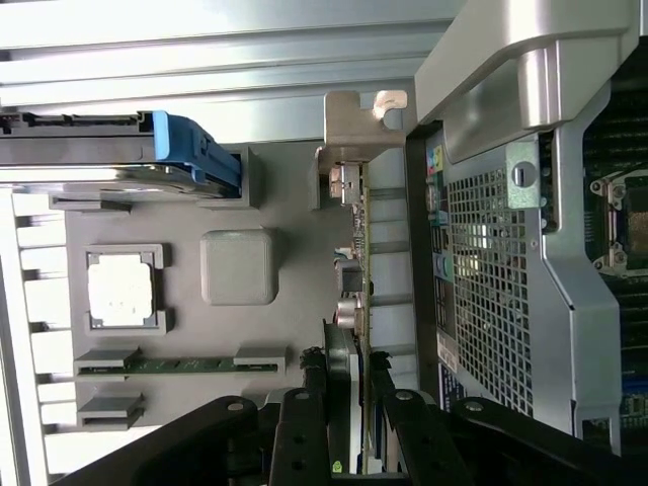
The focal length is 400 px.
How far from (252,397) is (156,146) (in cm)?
22.3

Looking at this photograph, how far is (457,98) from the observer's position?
192mm

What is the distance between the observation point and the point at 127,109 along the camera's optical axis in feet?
0.96

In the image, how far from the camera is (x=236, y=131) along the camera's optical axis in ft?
0.96

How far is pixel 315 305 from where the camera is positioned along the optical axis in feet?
0.97

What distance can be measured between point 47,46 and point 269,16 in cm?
16.4

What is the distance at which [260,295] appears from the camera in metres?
0.15

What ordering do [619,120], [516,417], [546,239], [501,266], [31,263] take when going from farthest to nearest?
[31,263] → [619,120] → [501,266] → [546,239] → [516,417]

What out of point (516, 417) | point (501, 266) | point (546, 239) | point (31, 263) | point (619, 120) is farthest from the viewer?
point (31, 263)

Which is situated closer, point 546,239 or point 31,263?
point 546,239

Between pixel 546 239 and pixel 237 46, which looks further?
pixel 237 46

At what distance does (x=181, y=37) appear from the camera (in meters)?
0.29

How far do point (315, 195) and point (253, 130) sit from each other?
8.2 cm

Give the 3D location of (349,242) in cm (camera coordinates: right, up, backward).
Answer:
(2.0, 0.4, -29.6)

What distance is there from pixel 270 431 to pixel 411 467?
0.04 metres

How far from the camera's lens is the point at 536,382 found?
15.7 centimetres

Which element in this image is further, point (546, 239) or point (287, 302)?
point (287, 302)

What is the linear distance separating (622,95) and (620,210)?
79mm

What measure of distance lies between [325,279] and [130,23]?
0.770 feet

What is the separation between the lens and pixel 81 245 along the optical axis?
28.8 centimetres

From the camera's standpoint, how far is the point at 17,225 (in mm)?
295

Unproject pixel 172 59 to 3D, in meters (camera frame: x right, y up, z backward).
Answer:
(-0.110, 0.138, -0.289)

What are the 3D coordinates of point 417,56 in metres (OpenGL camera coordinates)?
(0.069, 0.140, -0.290)
